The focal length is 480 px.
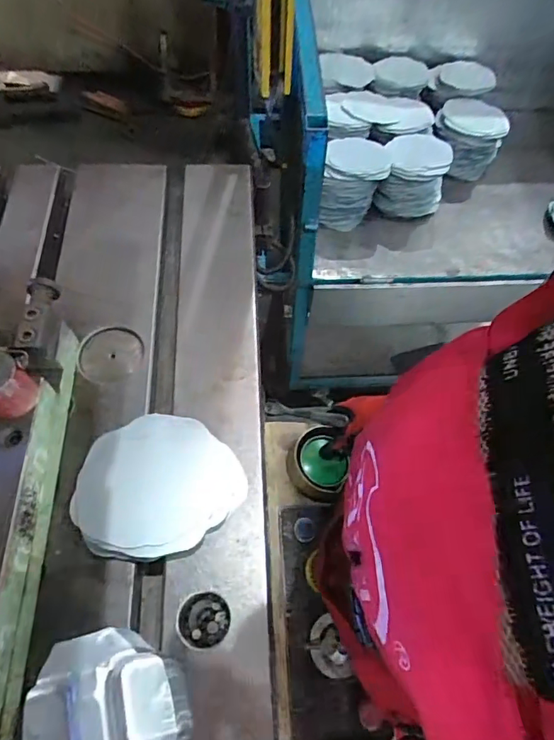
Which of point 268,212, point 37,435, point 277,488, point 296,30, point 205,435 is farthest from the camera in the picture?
point 268,212

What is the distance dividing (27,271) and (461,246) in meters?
0.933

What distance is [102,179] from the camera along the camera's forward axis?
76.9 cm

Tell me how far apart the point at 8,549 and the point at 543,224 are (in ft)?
4.115

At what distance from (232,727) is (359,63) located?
130.9 centimetres

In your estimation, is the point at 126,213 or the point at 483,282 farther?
the point at 483,282

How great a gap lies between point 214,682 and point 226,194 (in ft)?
2.193

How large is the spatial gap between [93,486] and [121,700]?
8.38 inches

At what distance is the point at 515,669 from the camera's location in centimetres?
21.7

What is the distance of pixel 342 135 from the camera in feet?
3.578

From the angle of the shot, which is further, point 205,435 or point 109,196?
point 109,196

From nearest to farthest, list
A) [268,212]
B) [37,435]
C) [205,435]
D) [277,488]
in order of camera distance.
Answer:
[37,435], [205,435], [277,488], [268,212]

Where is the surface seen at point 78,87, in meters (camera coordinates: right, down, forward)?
(-0.974, -1.384, 2.348)

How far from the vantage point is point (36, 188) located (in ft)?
2.597

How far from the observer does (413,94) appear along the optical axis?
1.142 metres

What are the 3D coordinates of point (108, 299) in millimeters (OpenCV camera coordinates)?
(-237, -100, 674)

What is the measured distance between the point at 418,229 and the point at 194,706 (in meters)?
1.047

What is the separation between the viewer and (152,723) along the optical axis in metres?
0.374

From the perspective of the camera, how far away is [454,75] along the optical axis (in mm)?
1126

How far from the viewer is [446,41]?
1079 millimetres

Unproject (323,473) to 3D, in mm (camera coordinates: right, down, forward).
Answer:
(61, 137, 633)

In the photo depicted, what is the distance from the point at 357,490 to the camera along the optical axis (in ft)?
1.142

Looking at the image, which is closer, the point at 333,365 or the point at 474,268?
the point at 474,268
